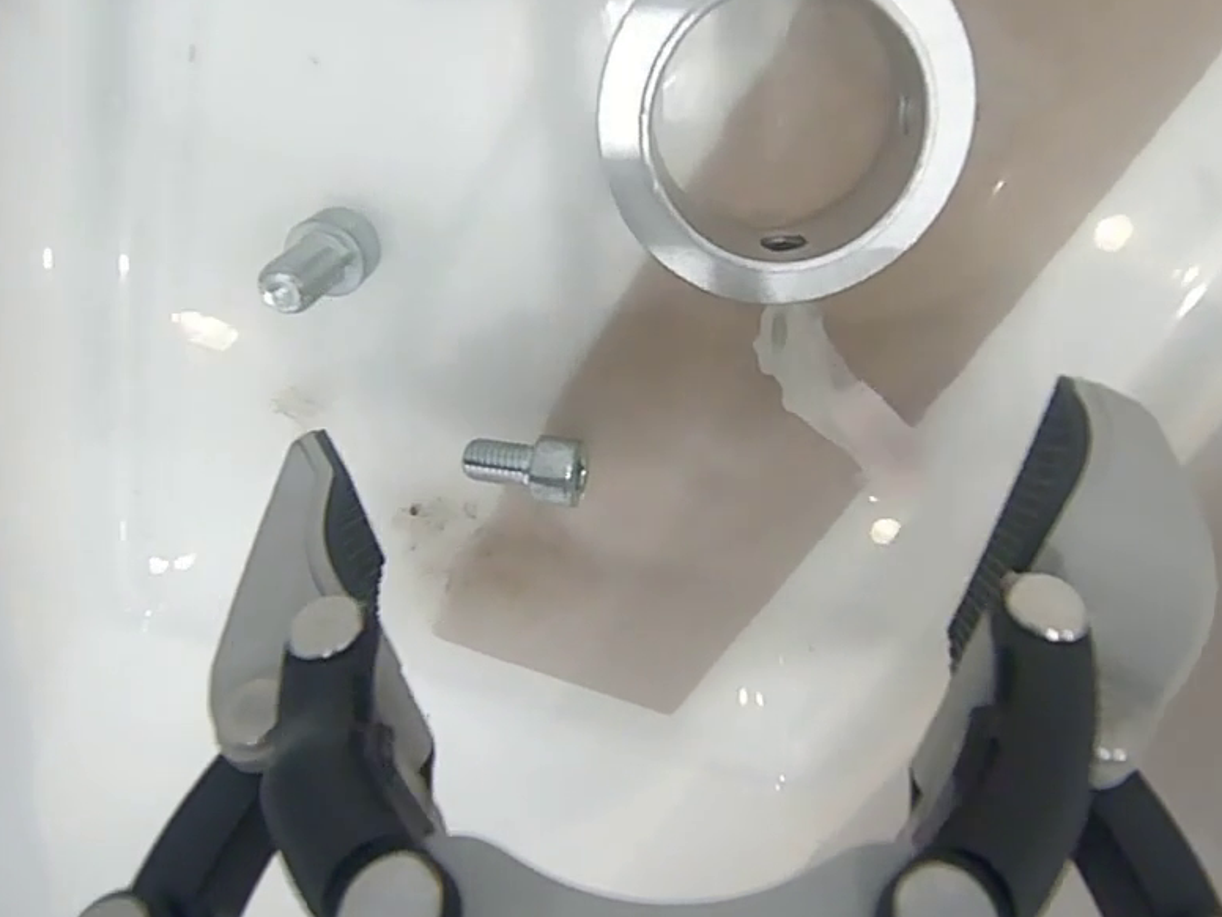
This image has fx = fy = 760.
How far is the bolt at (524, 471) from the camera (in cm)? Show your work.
Real size ~ 2.3 cm
Edges: (465, 471), (586, 471)
Size in the image = 586 - 465 = 121 px
Depth = focal length * real size / size in the image = 760 * 2.3 / 121 = 14.4 cm
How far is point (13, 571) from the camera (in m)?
0.156
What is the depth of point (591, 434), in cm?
14.3
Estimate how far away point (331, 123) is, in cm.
11.0
